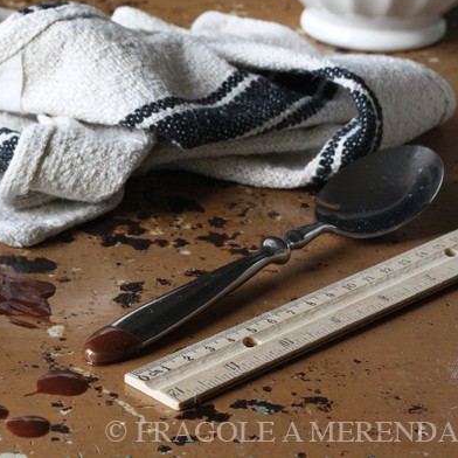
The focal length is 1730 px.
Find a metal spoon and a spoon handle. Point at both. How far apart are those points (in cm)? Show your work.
Metal spoon: pixel (337, 209), depth ≈ 79.6 cm
Spoon handle: pixel (195, 295), depth ≈ 71.7 cm
Gap in the image plane ≈ 7.9 cm
Depth gap = 79.6 - 71.7 = 7.9 cm
Distance = √(gap in the image plane² + depth gap²) = √(7.9² + 7.9²) = 11.2 cm
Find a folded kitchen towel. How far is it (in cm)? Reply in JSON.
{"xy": [68, 98], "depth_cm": 81.1}
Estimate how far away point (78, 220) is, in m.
0.79
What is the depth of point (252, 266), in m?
0.74
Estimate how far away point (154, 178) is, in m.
0.85
